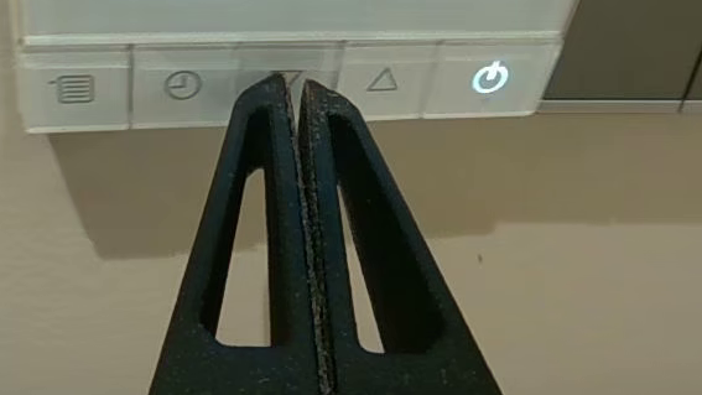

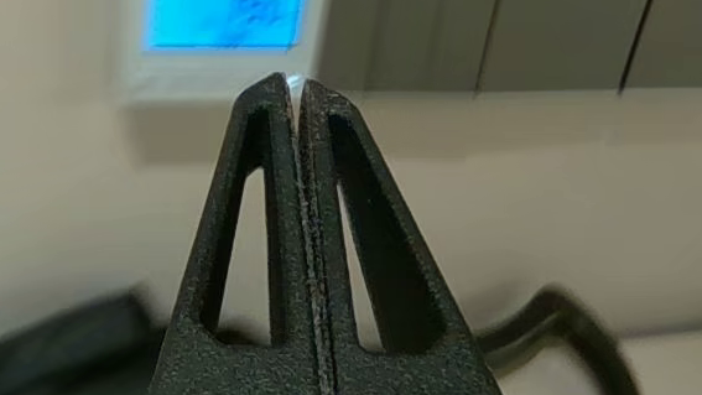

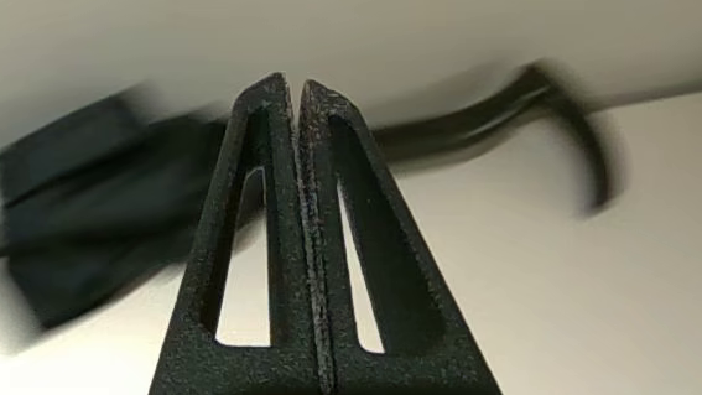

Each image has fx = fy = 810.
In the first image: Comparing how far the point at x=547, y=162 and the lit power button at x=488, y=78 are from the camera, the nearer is the lit power button at x=488, y=78.
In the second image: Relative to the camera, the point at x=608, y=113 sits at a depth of 460 mm.
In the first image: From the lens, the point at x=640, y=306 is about 221 mm away.
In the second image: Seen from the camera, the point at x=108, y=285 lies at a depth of 407 mm.
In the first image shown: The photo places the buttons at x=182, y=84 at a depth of 117 mm.
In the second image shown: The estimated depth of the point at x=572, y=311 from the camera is 494 mm.
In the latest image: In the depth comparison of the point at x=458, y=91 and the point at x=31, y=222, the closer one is the point at x=31, y=222.
